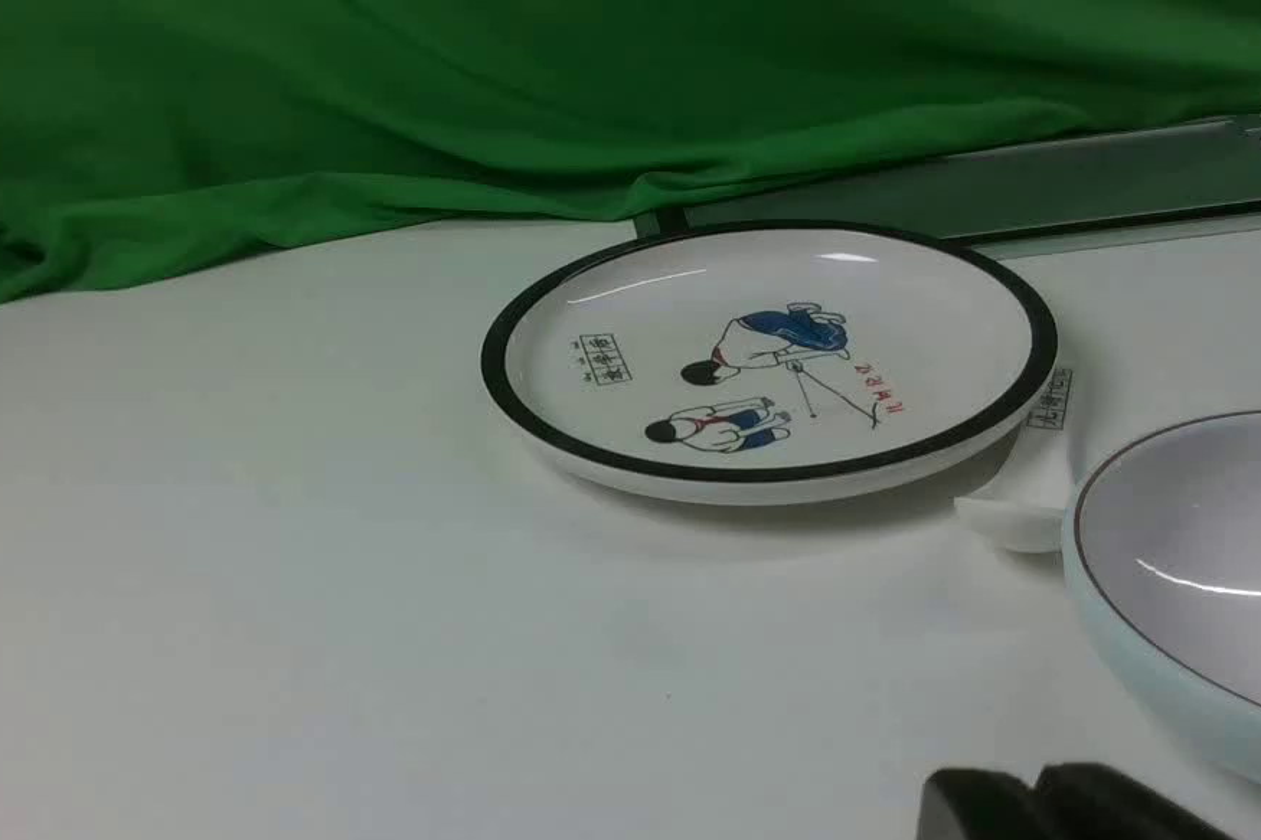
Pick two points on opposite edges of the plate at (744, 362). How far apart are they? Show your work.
Real span ≈ 18.6 cm
Edges: (483, 373), (1055, 353)
Apparent span = √((1055 - 483)² + (373 - 353)²) = 572 px
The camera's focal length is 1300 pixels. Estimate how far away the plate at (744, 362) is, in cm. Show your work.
Depth = focal length × real span / apparent span = 1300 × 18.6 / 572 = 42.3 cm
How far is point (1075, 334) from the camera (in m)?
0.468
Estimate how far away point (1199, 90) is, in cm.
60.8
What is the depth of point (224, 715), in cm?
35.5
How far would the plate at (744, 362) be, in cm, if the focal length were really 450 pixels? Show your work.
Depth = focal length × real span / apparent span = 450 × 18.6 / 572 = 14.6 cm
